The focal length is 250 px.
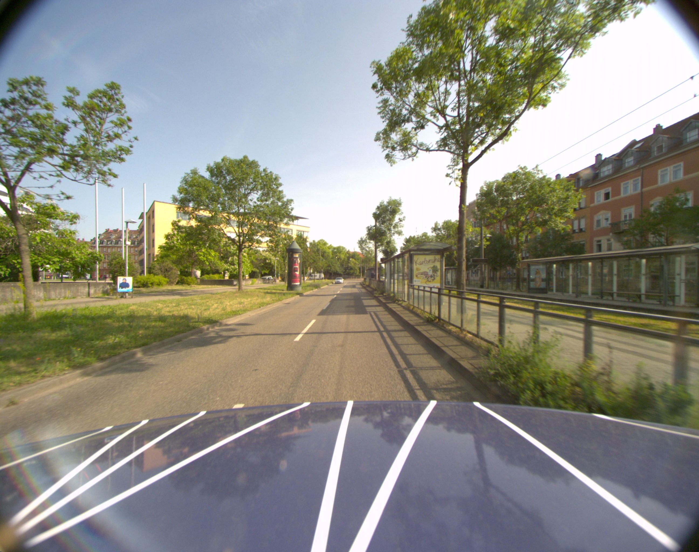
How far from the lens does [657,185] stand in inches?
1102

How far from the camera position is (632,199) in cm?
3054

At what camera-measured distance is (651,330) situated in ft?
25.4

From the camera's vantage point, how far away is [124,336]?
6427 millimetres

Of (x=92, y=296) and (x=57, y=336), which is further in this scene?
(x=92, y=296)

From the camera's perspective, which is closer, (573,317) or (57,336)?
(57,336)

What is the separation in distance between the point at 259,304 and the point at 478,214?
21029 millimetres

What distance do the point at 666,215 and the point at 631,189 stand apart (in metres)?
15.8

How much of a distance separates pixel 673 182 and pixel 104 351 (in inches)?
1852

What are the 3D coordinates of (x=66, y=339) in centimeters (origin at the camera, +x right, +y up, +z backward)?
(-656, -140, -567)

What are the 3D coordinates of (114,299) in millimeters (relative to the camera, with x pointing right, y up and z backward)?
(-13075, -1171, -13580)

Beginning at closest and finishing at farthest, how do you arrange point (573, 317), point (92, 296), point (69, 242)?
1. point (573, 317)
2. point (92, 296)
3. point (69, 242)

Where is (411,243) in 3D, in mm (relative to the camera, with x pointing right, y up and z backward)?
(13366, 7736, -54475)

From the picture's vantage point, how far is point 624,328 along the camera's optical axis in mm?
7900

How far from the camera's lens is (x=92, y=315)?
26.1 feet

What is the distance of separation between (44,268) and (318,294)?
20.7 m

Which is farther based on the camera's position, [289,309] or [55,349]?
[289,309]

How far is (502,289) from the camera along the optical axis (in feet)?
79.1

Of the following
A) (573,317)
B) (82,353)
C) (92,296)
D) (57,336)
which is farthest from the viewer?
(92,296)

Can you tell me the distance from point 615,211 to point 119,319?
50279 millimetres

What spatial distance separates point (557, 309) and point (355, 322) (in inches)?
421

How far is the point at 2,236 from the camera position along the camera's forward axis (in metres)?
14.1

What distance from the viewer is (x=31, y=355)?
4.84 metres
